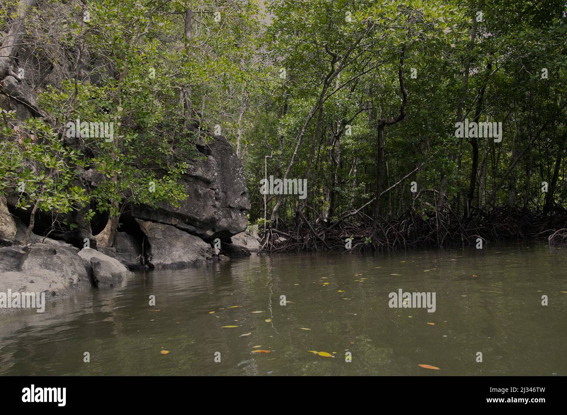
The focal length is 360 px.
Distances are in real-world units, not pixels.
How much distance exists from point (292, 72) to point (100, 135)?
25.7 ft

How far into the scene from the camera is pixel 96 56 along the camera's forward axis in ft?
40.8

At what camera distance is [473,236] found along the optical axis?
13352mm

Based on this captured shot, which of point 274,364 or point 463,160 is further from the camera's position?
point 463,160

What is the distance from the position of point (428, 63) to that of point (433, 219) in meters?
5.71

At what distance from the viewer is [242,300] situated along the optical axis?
17.2ft

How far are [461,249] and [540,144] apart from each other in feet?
26.6

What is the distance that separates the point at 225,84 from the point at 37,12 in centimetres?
479

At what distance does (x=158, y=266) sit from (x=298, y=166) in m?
10.4

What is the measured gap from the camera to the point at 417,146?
47.6 ft

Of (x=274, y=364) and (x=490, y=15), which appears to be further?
(x=490, y=15)

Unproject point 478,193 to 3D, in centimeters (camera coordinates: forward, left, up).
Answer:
(1650, -889, 66)

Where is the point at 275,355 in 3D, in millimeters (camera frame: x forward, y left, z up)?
(2822, 60, -1158)

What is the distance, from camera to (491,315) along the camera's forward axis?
3531mm

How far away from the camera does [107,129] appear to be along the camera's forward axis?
909 cm

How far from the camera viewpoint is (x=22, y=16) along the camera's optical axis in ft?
29.9

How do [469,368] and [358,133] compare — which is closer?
[469,368]

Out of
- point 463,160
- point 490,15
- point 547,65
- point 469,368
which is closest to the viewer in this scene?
point 469,368

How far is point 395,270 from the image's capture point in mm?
7234

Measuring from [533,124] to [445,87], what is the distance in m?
4.73

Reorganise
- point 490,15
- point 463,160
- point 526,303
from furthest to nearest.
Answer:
point 463,160
point 490,15
point 526,303

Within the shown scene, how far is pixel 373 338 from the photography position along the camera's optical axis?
310 centimetres

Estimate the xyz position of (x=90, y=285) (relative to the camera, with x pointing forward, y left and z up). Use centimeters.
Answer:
(738, 395, -159)
